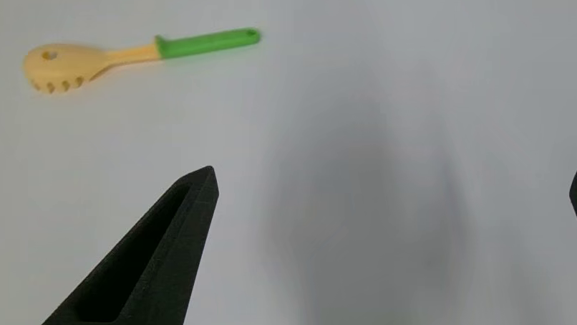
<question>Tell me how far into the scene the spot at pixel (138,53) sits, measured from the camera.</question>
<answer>about 383mm</answer>
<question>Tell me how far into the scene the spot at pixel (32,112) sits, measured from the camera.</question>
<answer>about 367mm</answer>
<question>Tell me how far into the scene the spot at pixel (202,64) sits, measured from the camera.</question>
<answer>about 382mm</answer>
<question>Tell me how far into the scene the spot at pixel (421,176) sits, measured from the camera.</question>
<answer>about 307mm</answer>
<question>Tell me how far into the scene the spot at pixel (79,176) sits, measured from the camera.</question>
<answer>about 330mm</answer>
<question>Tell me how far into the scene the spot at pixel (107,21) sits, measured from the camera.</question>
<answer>about 419mm</answer>
